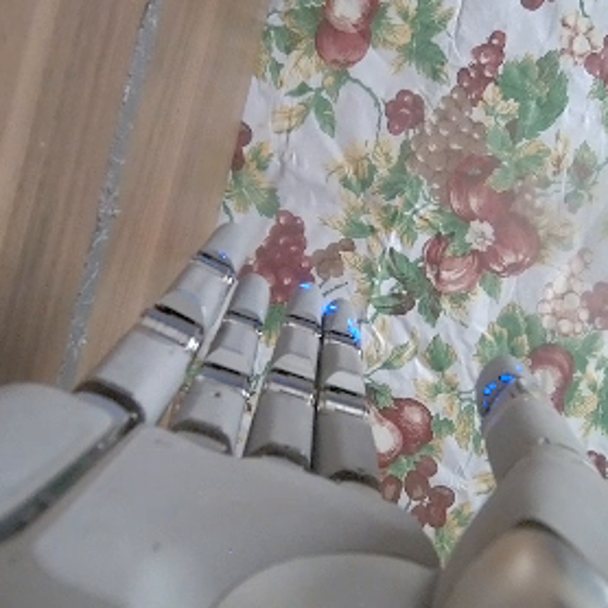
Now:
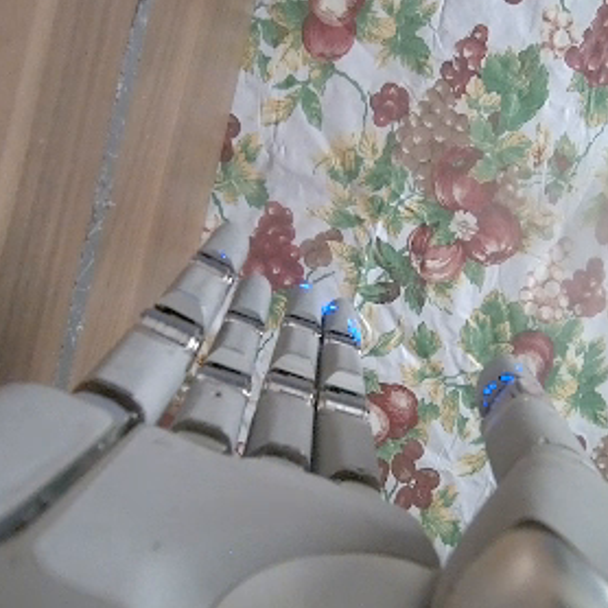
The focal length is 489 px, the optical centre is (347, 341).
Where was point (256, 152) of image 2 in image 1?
[268, 160]
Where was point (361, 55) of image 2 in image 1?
[376, 62]
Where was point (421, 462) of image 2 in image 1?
[434, 480]
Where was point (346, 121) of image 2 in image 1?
[360, 128]
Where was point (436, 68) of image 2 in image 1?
[452, 75]
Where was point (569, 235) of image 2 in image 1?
[589, 245]
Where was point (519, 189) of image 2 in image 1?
[537, 198]
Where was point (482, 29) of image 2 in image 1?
[499, 35]
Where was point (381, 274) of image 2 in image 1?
[395, 285]
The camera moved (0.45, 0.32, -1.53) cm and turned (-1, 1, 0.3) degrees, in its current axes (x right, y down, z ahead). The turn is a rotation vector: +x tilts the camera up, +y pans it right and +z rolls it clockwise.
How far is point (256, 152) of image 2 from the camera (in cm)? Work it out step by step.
In image 1: (268, 160)
Lens distortion: small, but non-square pixels can throw off triangulation
Depth ~ 51.6 cm
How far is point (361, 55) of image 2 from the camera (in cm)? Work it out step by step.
In image 1: (376, 62)
Lens distortion: small, but non-square pixels can throw off triangulation
Depth ~ 51.7 cm
